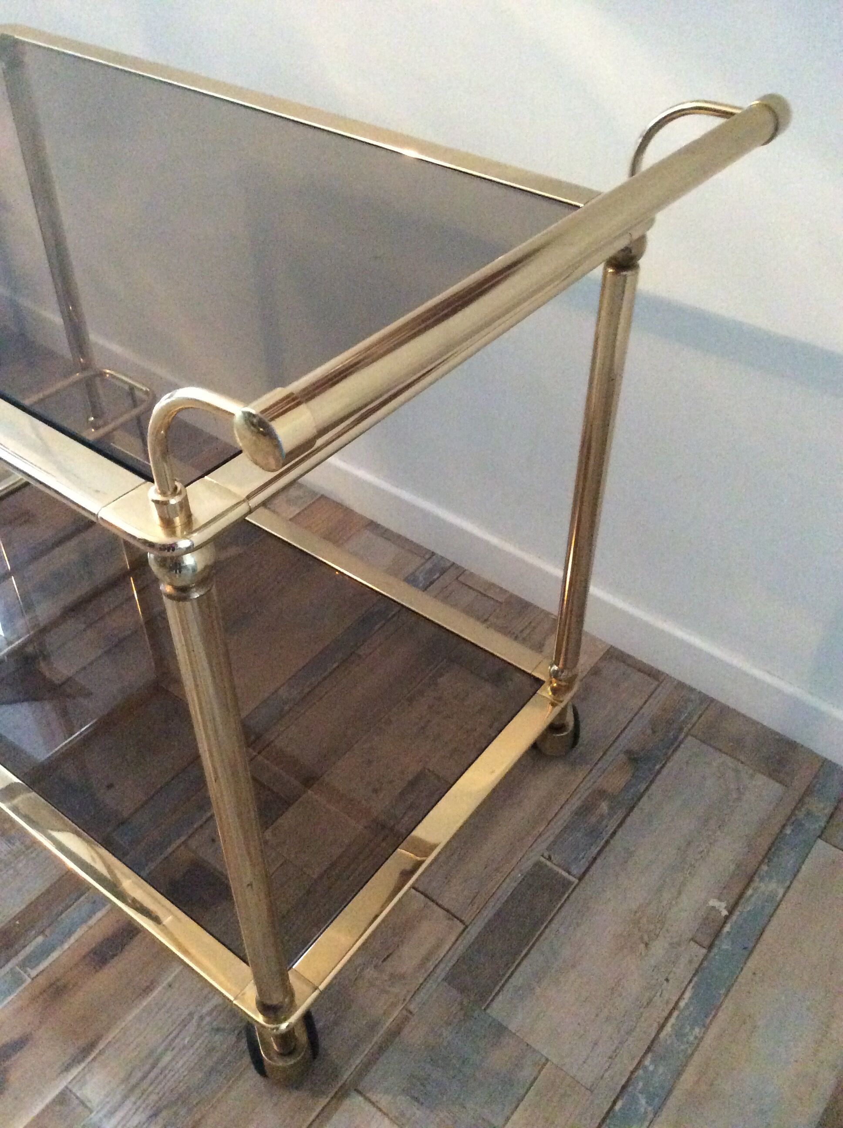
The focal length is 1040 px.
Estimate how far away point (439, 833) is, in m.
0.955
